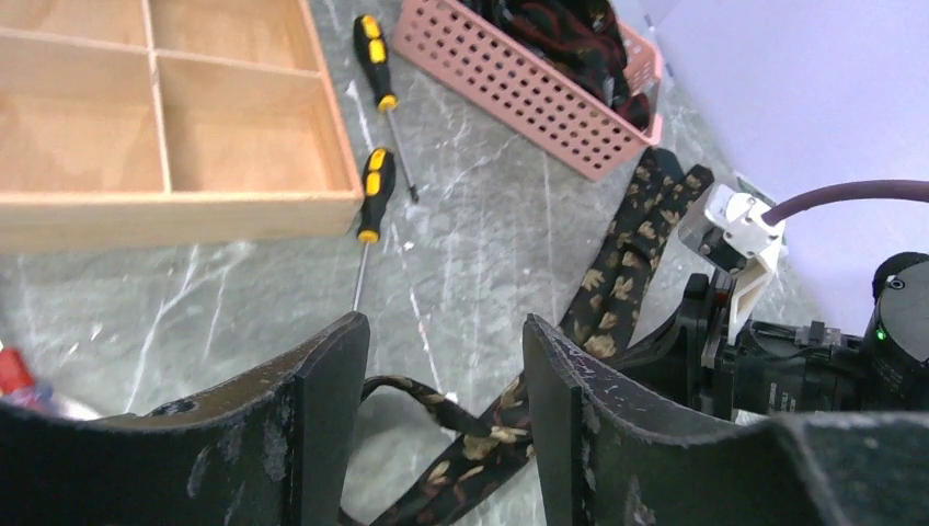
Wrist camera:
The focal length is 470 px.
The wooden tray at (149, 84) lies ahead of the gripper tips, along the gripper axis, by 19 cm.
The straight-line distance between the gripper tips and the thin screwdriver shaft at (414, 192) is 27 cm.
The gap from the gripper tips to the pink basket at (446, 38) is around 39 cm.
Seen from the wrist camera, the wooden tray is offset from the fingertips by 19 cm to the left.
